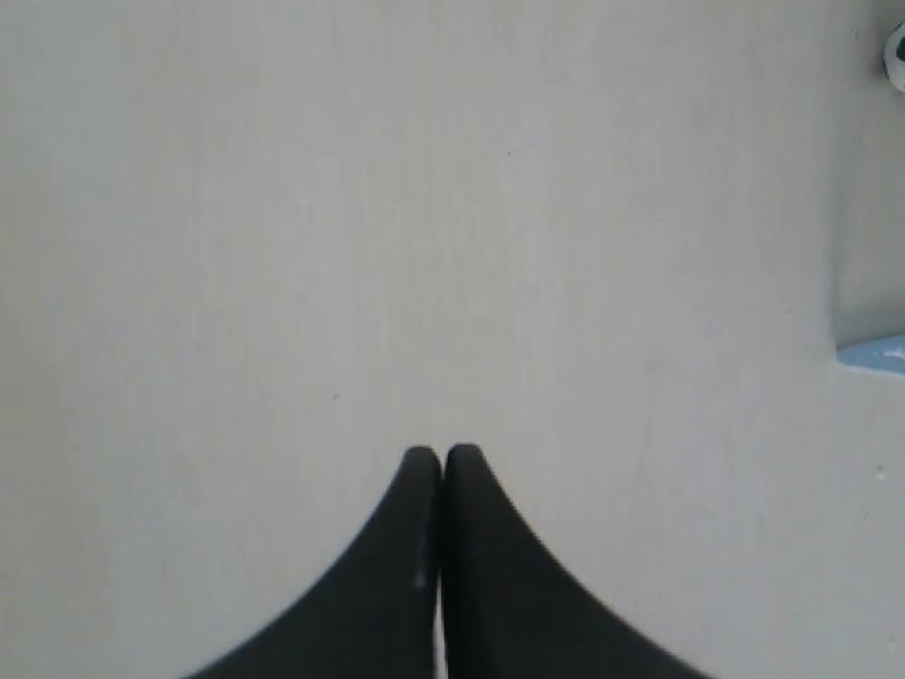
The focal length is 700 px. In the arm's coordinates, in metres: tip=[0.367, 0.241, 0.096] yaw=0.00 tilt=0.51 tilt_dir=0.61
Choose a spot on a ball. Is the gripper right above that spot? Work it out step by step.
Ball: at (898, 58)
Where the gripper would land: (302, 390)
Offset right in the picture ≈ 0.259 m
Offset up in the picture ≈ 0.133 m
Picture right, in the arm's axes = (cos(yaw), sin(yaw)) = (cos(0.00), sin(0.00)) = (1.000, 0.000)
Picture up, in the arm's axes = (-sin(yaw), cos(yaw)) = (0.000, 1.000)
Move = offset right * picture right + offset up * picture up = 0.259 * (1.000, 0.000) + 0.133 * (0.000, 1.000) = (0.259, 0.133) m
New position = tip + move = (0.367, 0.241) + (0.259, 0.133) = (0.626, 0.374) m
Length of the move = sqrt(0.259^2 + 0.133^2) = 0.291 m
Lined up (within 0.02 m)? 0.291 >= 0.02, so no
